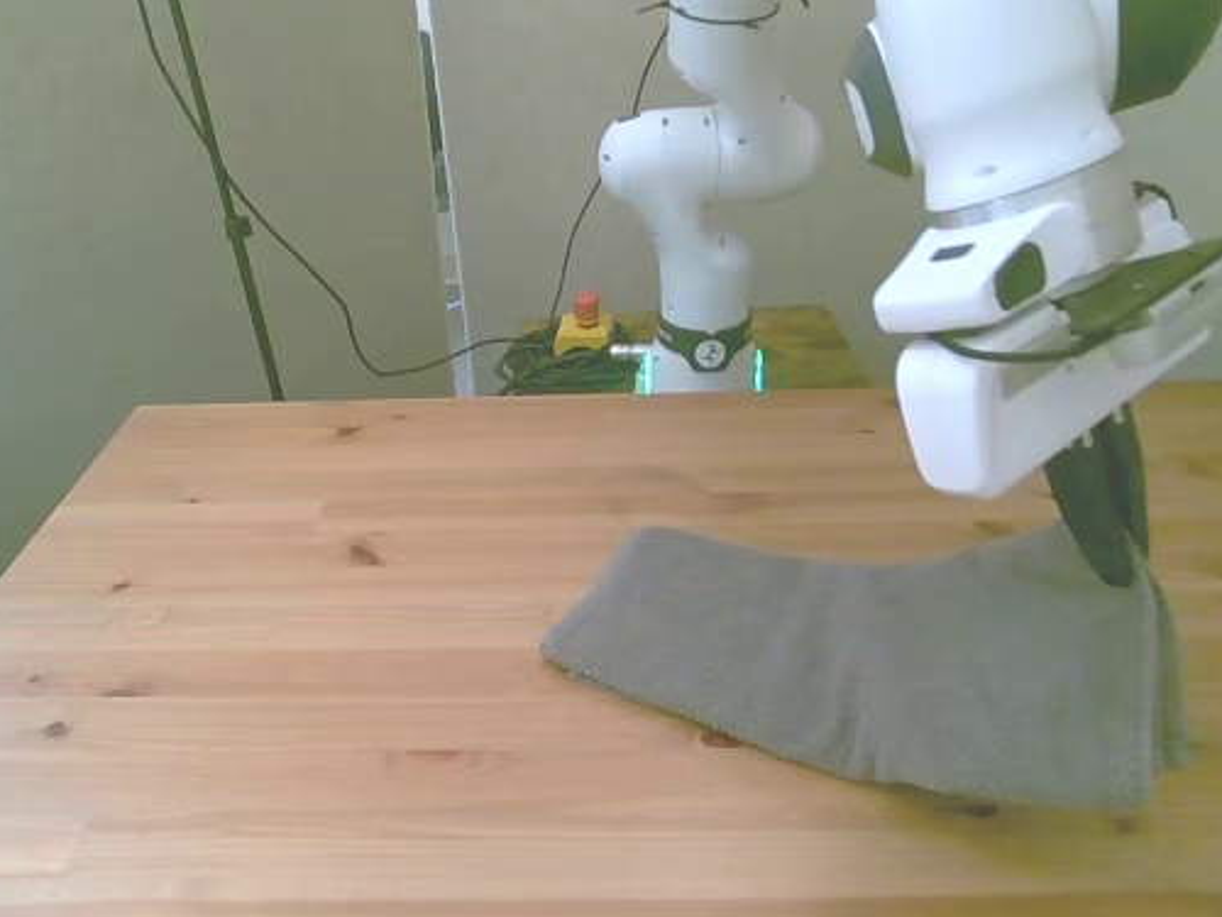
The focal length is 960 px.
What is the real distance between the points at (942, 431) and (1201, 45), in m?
0.239
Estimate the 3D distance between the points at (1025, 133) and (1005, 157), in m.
0.012
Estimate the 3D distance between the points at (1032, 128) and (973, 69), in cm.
3.6
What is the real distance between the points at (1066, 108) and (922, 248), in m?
0.082
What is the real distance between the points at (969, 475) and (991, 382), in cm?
4.3
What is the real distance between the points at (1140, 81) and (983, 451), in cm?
21.9
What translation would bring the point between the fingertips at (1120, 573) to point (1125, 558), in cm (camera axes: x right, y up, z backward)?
-0.7, 0.9, 1.7
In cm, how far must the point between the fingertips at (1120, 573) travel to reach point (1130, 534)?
2.6
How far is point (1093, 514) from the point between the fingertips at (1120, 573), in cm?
4.8
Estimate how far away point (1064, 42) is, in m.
0.403
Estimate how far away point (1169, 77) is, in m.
0.482
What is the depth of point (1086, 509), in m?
0.493
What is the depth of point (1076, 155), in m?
0.415
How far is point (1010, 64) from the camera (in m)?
0.405
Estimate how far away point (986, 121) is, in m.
0.419
